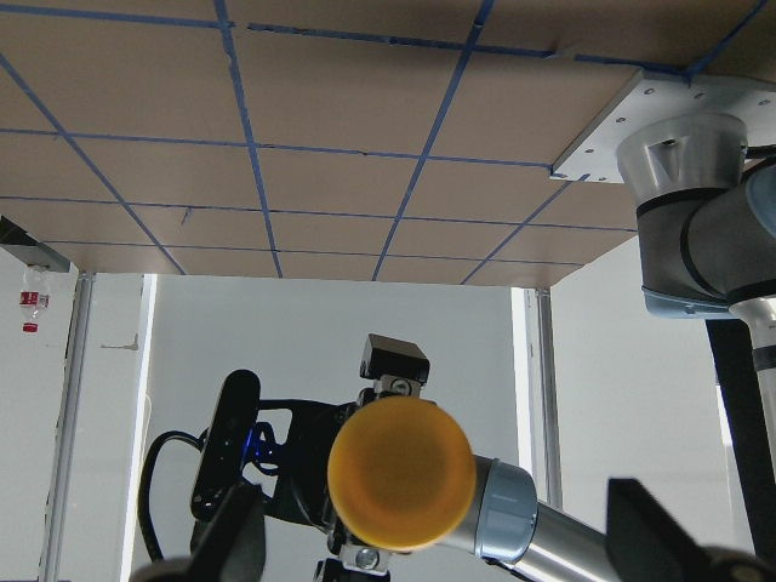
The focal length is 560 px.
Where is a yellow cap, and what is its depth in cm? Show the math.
Location: (403, 475)
Edges: (372, 402), (429, 544)
Apparent size = √((429 − 372)² + (544 − 402)²) = 153 px
True size ≈ 6.5 cm
Distance from the camera = focal length × true size ÷ apparent size = 560 × 6.5 ÷ 153 = 23.8 cm
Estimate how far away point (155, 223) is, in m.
1.07
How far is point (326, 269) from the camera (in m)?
1.38
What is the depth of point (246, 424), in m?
0.34
